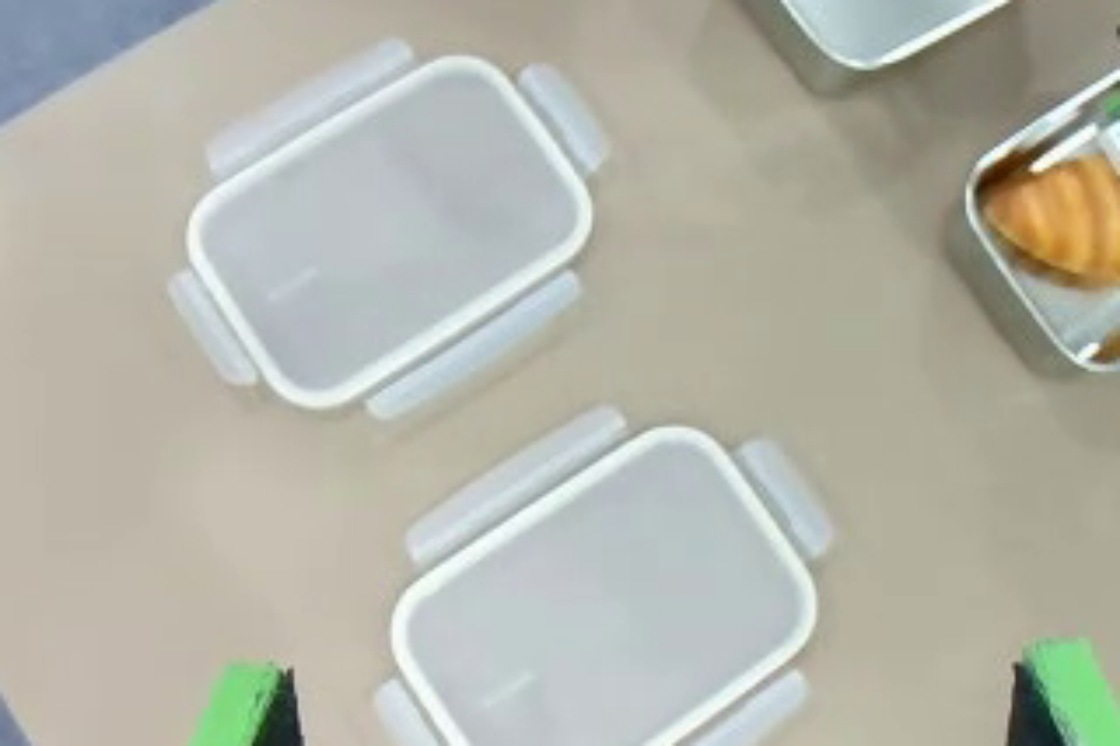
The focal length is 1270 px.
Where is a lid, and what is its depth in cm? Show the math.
Location: (631, 604)
Edge pixels: (443, 733), (767, 511)
Size in pixels = √((767 - 443)² + (733 - 511)²) = 393 px
Physical size ≈ 18.9 cm
Distance = focal length · physical size / size in pixels = 1270 · 18.9 / 393 = 61.1 cm
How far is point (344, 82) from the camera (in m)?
0.636
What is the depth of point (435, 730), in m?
0.566
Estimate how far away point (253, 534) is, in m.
0.577
